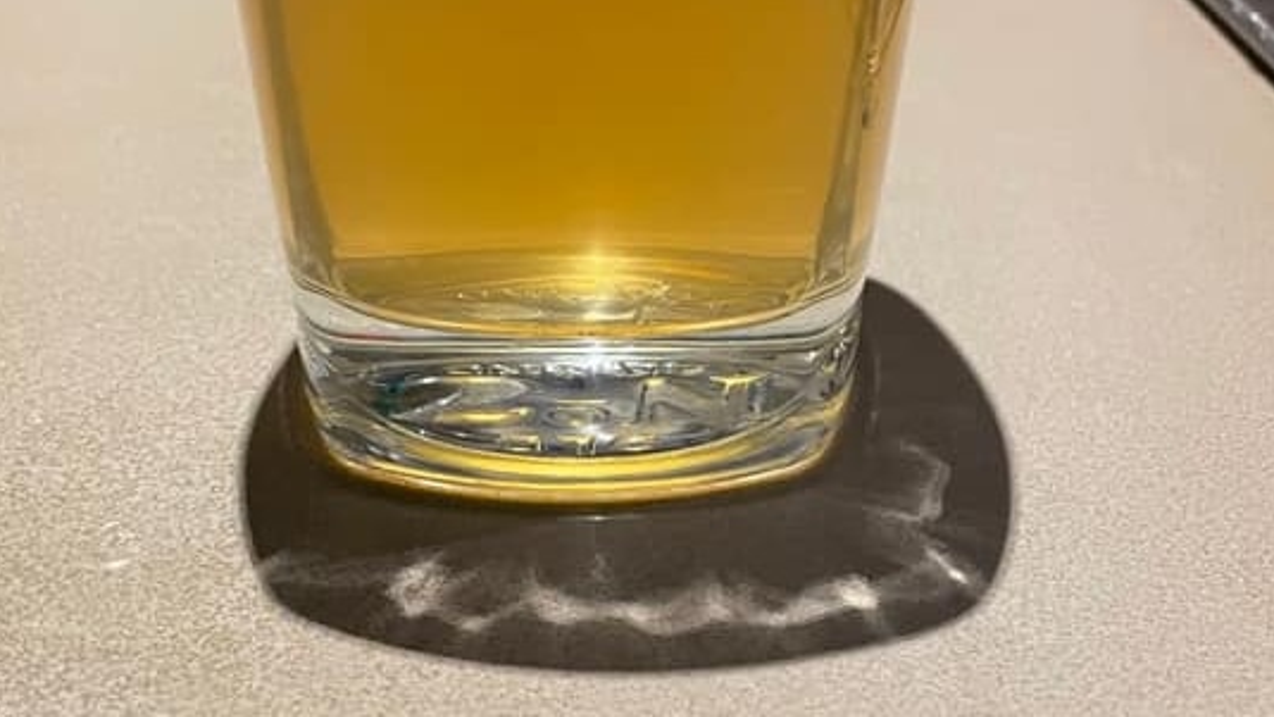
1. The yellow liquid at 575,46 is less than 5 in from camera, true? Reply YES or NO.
NO
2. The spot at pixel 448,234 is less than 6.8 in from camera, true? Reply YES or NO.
NO
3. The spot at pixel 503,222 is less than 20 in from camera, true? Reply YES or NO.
YES
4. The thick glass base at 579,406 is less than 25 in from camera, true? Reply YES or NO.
YES
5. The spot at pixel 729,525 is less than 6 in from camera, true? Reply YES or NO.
NO
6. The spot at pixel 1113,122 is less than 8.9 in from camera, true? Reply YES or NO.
NO
